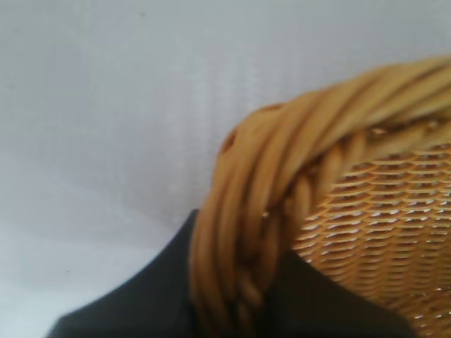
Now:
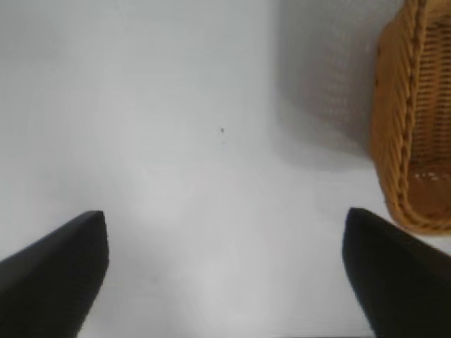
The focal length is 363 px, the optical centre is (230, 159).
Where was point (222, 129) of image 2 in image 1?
out of view
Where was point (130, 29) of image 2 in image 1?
out of view
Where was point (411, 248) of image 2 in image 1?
on the gripper
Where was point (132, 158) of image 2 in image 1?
out of view
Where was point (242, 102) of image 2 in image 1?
out of view
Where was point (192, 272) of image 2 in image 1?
out of view
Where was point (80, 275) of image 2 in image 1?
on the gripper
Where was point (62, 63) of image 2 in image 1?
out of view
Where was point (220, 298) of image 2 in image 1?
out of view
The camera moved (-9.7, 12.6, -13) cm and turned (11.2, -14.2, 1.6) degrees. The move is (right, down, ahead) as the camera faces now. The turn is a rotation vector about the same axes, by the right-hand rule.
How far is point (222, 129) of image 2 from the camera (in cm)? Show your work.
Match in image 1: out of view, so can't triangulate
Depth ≈ 32.4 cm
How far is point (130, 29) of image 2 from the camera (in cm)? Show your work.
Match in image 1: out of view, so can't triangulate
Depth ≈ 30.0 cm
